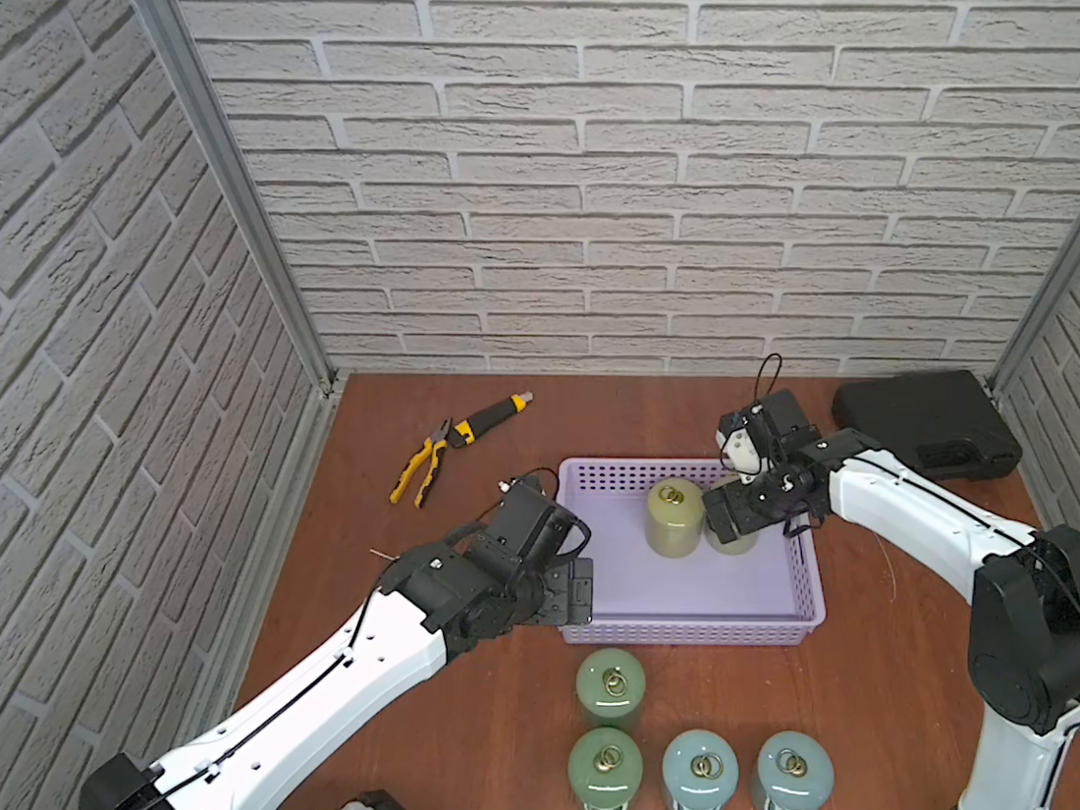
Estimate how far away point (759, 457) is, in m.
0.780
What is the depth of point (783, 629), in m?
0.881
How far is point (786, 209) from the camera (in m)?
1.023
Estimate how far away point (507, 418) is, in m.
1.172
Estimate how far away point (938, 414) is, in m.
1.115
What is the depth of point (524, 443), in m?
1.155
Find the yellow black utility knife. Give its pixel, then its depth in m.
(464, 432), 1.128 m
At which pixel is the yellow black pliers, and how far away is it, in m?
(435, 443), 1.114 m
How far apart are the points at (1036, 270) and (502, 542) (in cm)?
96.5
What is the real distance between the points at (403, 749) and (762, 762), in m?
0.419
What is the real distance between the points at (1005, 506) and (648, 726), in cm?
63.5
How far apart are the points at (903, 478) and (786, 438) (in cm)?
14.7
